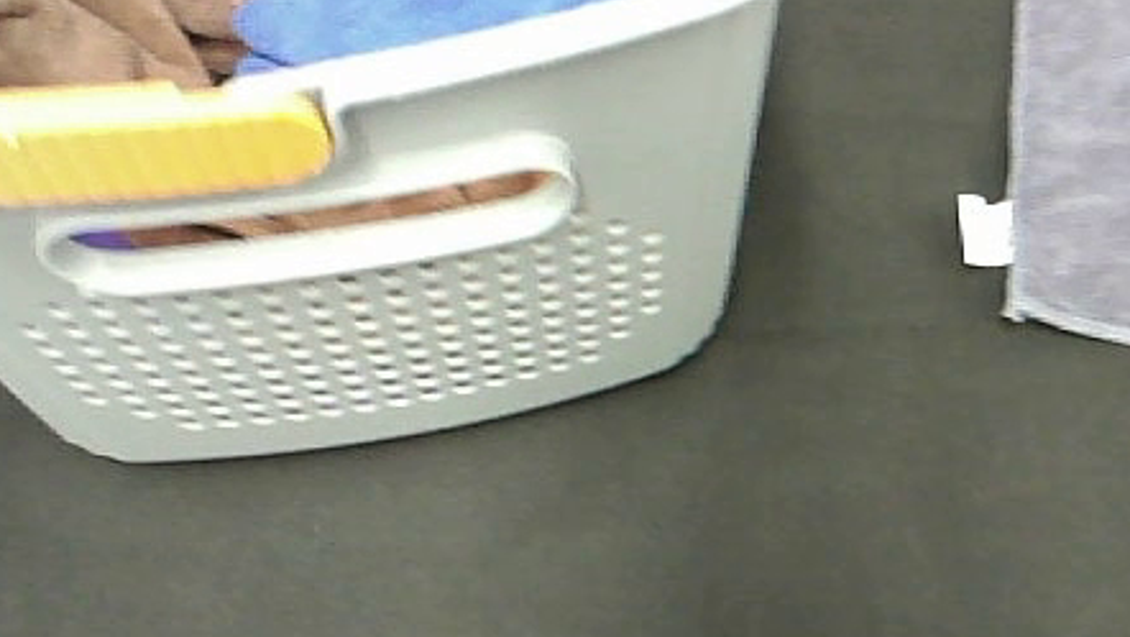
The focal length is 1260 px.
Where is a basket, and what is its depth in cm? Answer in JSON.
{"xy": [566, 290], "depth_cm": 36.2}
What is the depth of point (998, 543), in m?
0.429
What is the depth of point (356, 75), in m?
0.256
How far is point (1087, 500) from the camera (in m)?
0.438
